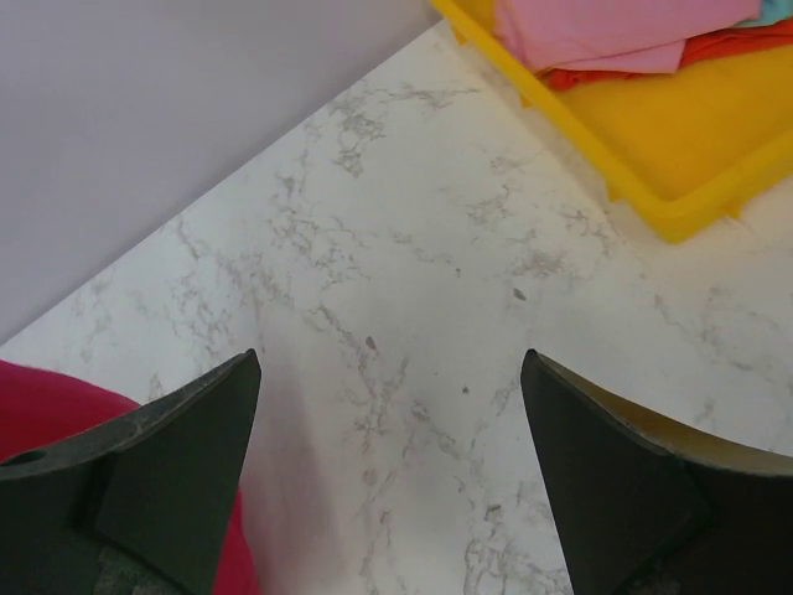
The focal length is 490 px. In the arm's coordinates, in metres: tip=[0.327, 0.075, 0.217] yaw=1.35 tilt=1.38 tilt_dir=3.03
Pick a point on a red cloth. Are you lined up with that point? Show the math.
Red cloth: pixel (727, 42)
Spot straight below the gripper: (551, 460)
Offset right in the image ≈ 0.171 m
Offset up in the image ≈ 0.266 m
Image right, in the arm's axes = (cos(yaw), sin(yaw)) = (cos(1.35), sin(1.35)) = (0.219, 0.976)
Image up, in the arm's axes = (-sin(yaw), cos(yaw)) = (-0.976, 0.219)
Move = offset right * image right + offset up * image up = 0.171 * (0.219, 0.976) + 0.266 * (-0.976, 0.219) = (-0.222, 0.225) m
Goal = tip + move = (0.327, 0.075) + (-0.222, 0.225) = (0.105, 0.300) m
Distance to move = sqrt((-0.222)^2 + 0.225^2) = 0.316 m
Lined up (within 0.02 m)? 0.316 >= 0.02, so no
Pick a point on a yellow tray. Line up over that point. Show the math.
Yellow tray: pixel (684, 145)
Spot straight below the gripper: (551, 460)
Offset right in the image ≈ 0.126 m
Offset up in the image ≈ 0.200 m
Image right, in the arm's axes = (cos(yaw), sin(yaw)) = (cos(1.35), sin(1.35)) = (0.219, 0.976)
Image up, in the arm's axes = (-sin(yaw), cos(yaw)) = (-0.976, 0.219)
Move = offset right * image right + offset up * image up = 0.126 * (0.219, 0.976) + 0.200 * (-0.976, 0.219) = (-0.168, 0.167) m
Goal = tip + move = (0.327, 0.075) + (-0.168, 0.167) = (0.159, 0.242) m
Distance to move = sqrt((-0.168)^2 + 0.167^2) = 0.237 m
Lined up before moving (within 0.02 m)? 0.237 >= 0.02, so no
